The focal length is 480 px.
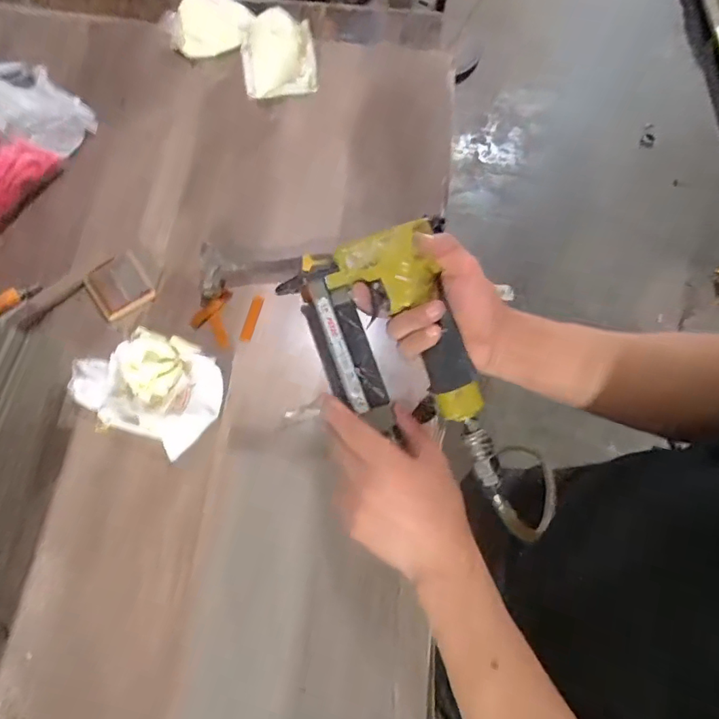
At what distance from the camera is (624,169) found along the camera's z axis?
6.246 feet

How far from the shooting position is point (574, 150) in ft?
6.847

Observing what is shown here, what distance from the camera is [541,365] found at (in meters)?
0.423

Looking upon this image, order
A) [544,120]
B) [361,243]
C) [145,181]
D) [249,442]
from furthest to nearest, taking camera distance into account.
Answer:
[544,120] → [145,181] → [249,442] → [361,243]

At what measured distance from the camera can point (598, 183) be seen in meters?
1.970

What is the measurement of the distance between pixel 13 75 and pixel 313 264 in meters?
0.524

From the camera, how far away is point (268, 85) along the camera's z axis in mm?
741

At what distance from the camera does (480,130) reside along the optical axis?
6.426ft

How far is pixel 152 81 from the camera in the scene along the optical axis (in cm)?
74.9

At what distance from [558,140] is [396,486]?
2.152 m

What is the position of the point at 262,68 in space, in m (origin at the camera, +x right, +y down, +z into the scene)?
(-0.148, -0.437, 0.736)

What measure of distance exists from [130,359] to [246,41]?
51.9 cm

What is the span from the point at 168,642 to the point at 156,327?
382 millimetres

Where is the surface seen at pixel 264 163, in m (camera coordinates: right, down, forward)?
(-0.155, -0.316, 0.784)

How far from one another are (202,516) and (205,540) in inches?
1.25

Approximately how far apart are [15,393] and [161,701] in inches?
14.59

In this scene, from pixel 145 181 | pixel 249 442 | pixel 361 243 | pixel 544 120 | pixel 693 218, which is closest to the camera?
pixel 361 243

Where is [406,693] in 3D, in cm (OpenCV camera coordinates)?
(5.3, 38.2, 53.9)

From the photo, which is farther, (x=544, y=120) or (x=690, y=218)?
(x=544, y=120)

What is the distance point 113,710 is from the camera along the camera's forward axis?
1.432ft

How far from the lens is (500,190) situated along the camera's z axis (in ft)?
6.296

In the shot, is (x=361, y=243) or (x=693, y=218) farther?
(x=693, y=218)

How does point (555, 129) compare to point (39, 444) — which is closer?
point (39, 444)
